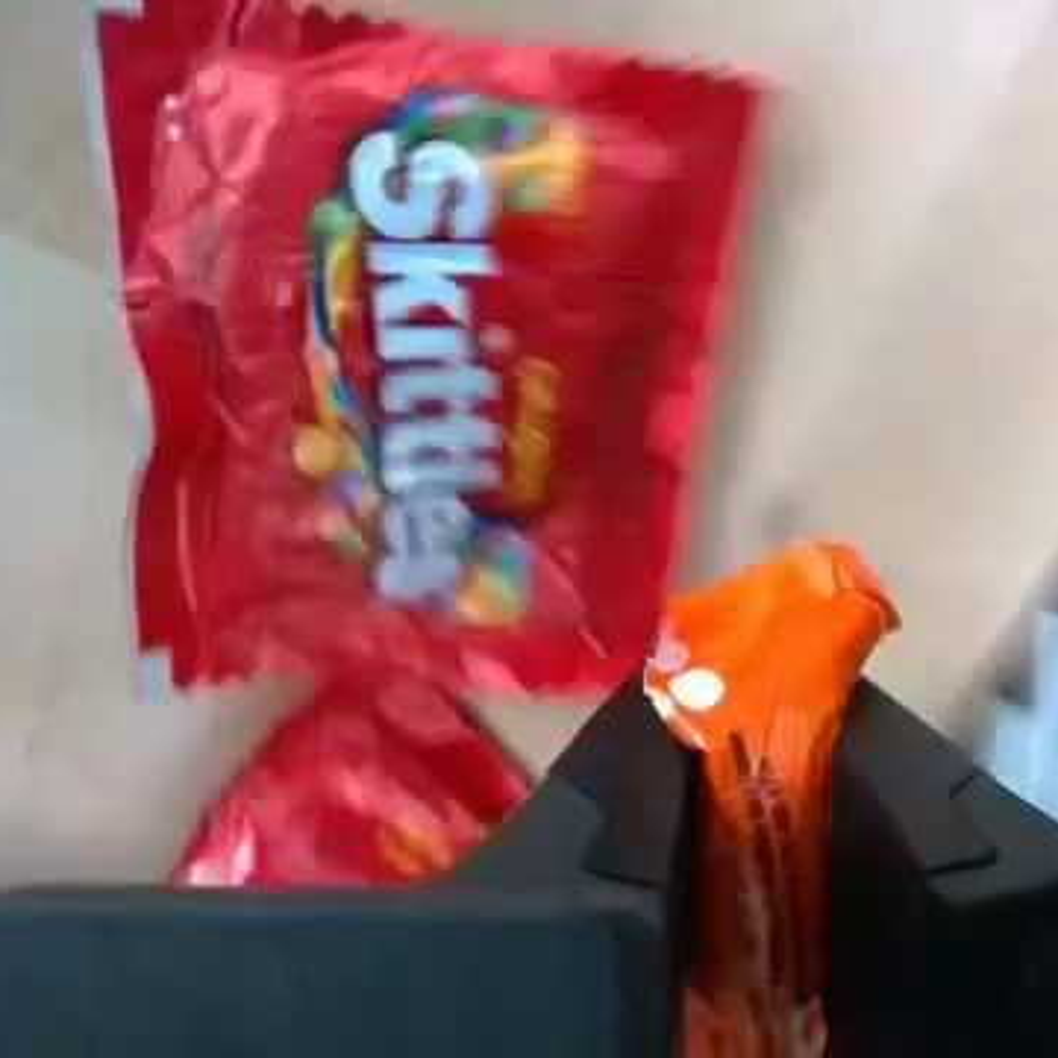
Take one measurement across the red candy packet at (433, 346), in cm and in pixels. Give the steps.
Actual span: about 6.8 cm
Edge pixels: (133, 340), (709, 352)
Span in the image = sqrt((709 - 133)^2 + (352 - 340)^2) = 576 px
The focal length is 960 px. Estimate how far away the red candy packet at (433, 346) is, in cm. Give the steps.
Distance from the camera = focal length * actual span / span in the image = 960 * 6.8 / 576 = 11.3 cm
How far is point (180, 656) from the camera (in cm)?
12.4
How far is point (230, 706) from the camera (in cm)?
13.9
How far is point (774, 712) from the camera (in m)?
0.082
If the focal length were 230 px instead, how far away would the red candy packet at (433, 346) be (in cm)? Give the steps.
Distance from the camera = focal length * actual span / span in the image = 230 * 6.8 / 576 = 2.7 cm
